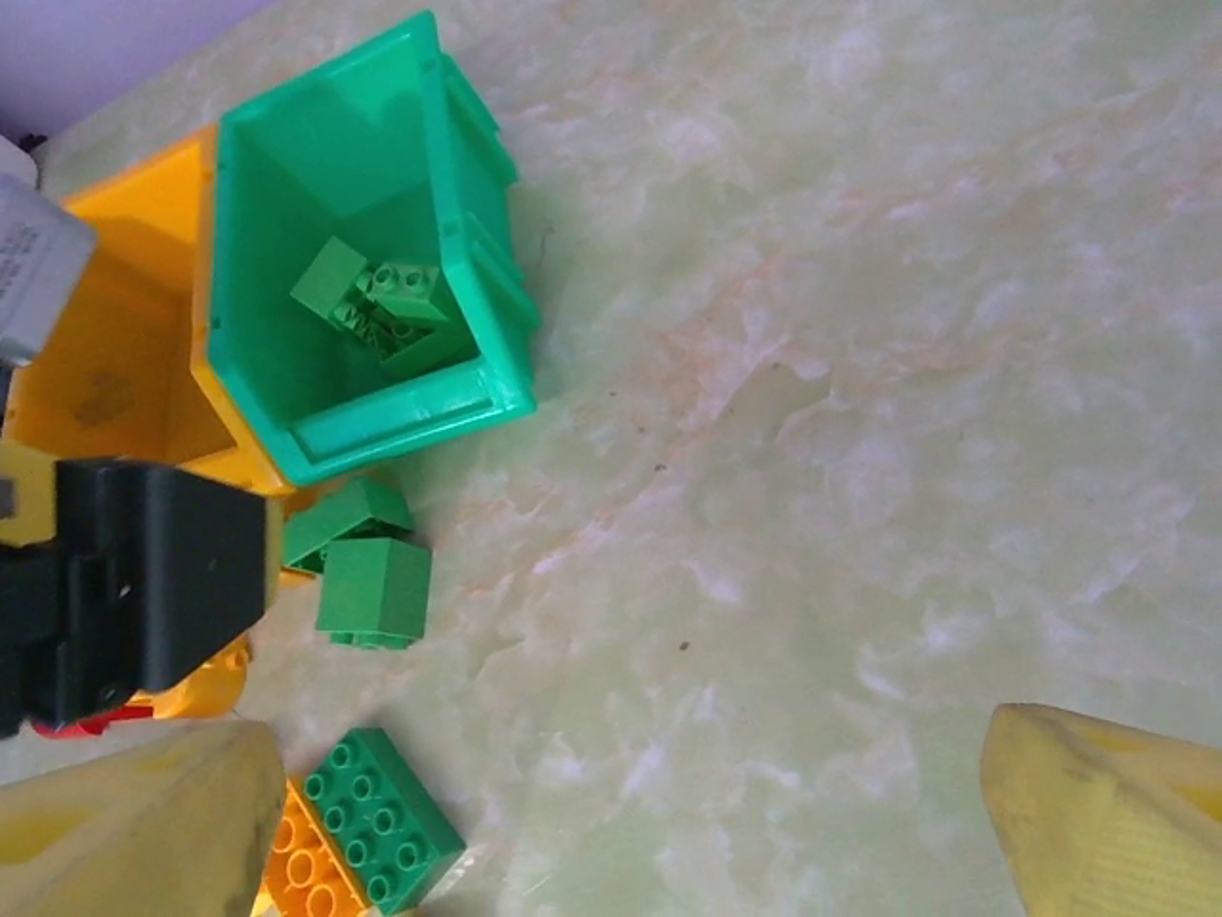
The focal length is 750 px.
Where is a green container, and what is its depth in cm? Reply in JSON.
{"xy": [375, 151], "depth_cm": 37.7}
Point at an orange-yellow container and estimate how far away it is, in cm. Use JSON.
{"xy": [121, 383], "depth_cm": 39.3}
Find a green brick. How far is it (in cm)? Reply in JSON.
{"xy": [363, 511], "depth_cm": 31.3}
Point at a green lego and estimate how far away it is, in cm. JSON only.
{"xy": [396, 839], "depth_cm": 27.7}
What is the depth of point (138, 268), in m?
0.420
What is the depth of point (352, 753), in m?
0.291
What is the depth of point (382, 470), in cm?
35.6
